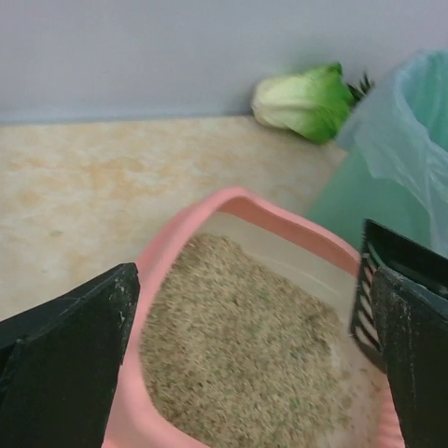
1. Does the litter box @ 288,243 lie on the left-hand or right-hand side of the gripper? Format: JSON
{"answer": "right"}
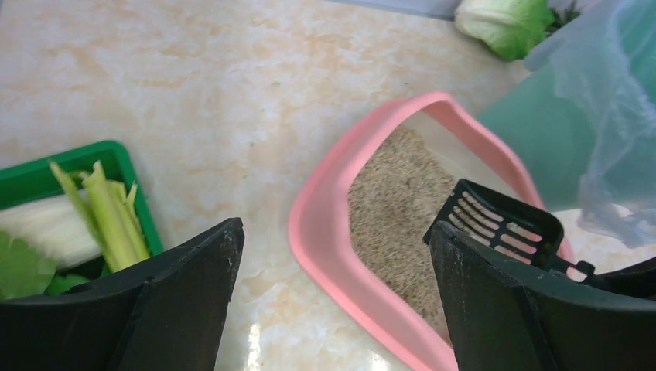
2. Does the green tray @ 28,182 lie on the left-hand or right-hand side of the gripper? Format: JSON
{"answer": "left"}
